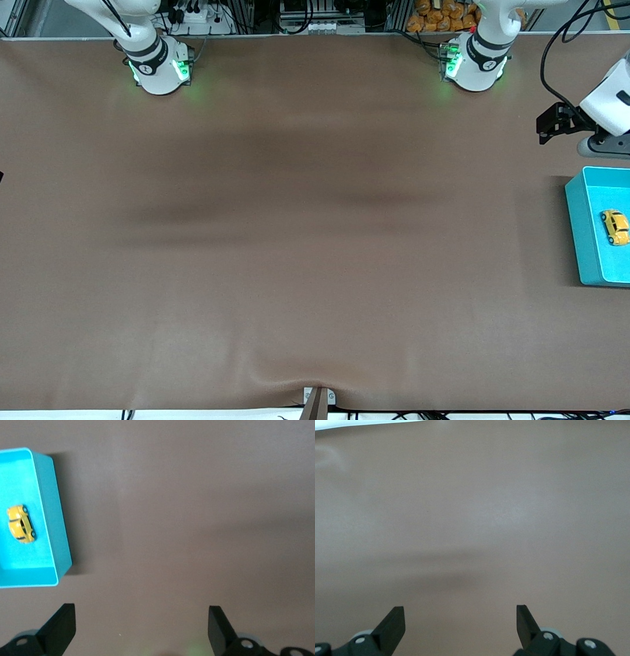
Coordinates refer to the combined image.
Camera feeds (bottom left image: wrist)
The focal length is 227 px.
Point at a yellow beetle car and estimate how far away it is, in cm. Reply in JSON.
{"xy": [21, 523], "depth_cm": 59.1}
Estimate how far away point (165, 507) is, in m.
0.582
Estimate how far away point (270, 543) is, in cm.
58.3
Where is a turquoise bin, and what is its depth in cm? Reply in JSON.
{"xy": [57, 527], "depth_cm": 56.0}
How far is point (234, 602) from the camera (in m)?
0.631
